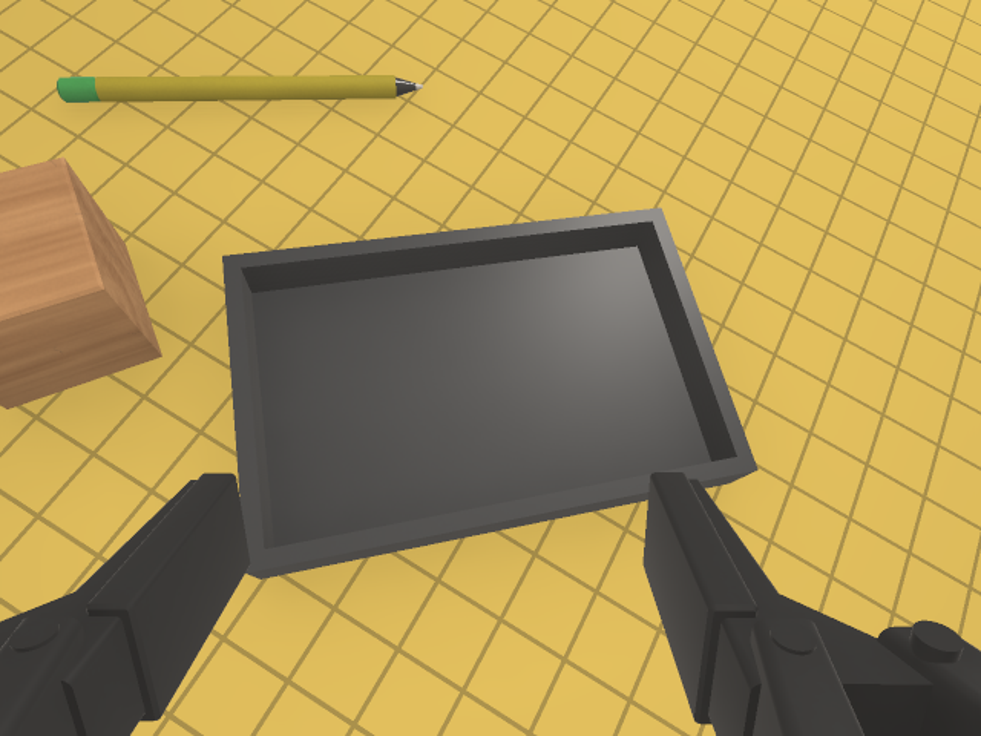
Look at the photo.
From the hand camera, give the cube's vertical offset from the gripper centerline. Give it in centimetres. Format: JSON Use signs: + is up.
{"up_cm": 2.7}
From the hand camera, give the pen's vertical offset from the gripper centerline. Give it in centimetres. Format: JSON Count up as positive.
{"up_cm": 7.7}
From the hand camera, give pixel column 532, row 22's vertical offset from the gripper centerline. Give it in centimetres. Format: JSON Positive means up.
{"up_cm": 10.5}
Along the gripper's pointing direction, how far is the fingertip plane from the pen? Give it in centimetres. Format: JSON
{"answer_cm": 15.3}
